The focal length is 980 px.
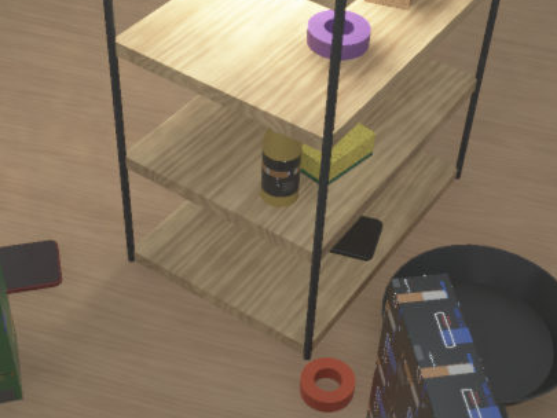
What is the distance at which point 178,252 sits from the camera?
1.241m

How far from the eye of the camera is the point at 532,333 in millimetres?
1184

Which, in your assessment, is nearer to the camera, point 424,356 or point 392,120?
point 424,356

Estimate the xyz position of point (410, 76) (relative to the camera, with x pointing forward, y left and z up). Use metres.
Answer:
(1.266, -0.171, 0.172)

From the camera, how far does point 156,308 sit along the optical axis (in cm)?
119.7

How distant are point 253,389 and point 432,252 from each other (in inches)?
11.29

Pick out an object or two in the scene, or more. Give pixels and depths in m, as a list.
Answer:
- box (432, 417): 0.769 m
- bottle (279, 169): 1.041 m

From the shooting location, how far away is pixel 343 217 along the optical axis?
1072mm

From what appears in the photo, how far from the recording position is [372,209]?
1.310 meters

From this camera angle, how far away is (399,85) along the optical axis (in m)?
1.250

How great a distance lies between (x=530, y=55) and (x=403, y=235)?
51.2 cm

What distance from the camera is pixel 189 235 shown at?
126.3 cm

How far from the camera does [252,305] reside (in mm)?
1182

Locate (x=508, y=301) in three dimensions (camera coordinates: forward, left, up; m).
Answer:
(1.220, -0.288, -0.117)

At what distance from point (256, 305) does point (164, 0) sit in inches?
28.02

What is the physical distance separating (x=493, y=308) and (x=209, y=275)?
35.4 cm

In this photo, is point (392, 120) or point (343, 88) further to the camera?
point (392, 120)
